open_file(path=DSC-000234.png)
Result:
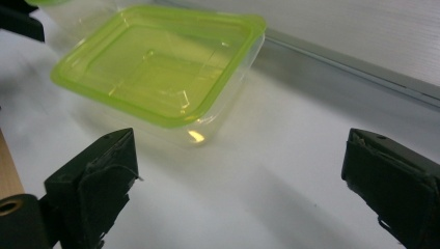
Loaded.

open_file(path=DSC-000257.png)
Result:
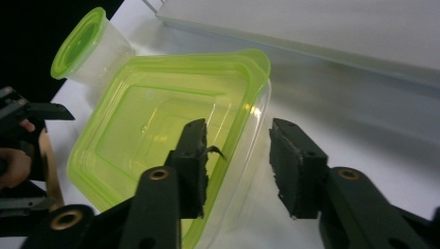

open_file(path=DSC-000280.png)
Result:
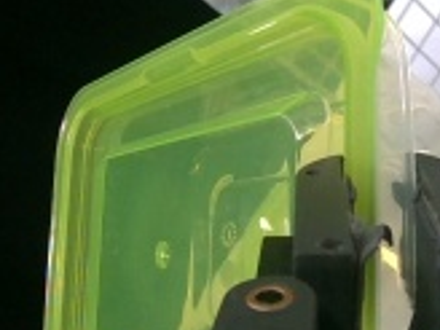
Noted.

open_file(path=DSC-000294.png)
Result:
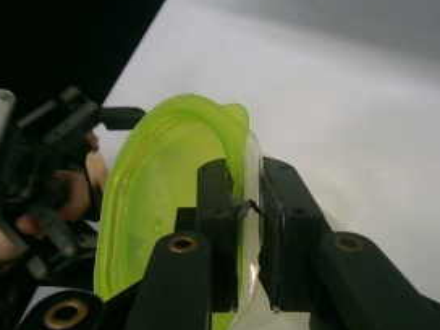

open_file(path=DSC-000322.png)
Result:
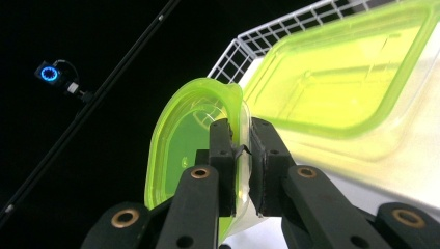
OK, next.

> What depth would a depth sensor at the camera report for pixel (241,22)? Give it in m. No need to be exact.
I'd say 1.28 m.
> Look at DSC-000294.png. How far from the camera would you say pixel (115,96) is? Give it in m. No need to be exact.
About 0.45 m from the camera.
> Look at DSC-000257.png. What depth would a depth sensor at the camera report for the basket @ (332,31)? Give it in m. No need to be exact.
Somewhere near 0.13 m.
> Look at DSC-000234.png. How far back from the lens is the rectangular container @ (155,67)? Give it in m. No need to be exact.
It's roughly 0.24 m from the lens.
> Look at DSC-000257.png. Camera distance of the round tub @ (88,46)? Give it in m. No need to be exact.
0.25 m from the camera.
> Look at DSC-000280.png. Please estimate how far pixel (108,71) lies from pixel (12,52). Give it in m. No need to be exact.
0.17 m or so.
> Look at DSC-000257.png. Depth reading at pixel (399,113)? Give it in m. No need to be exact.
I'd say 0.11 m.
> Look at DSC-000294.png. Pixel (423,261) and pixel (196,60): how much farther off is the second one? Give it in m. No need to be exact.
0.19 m behind.
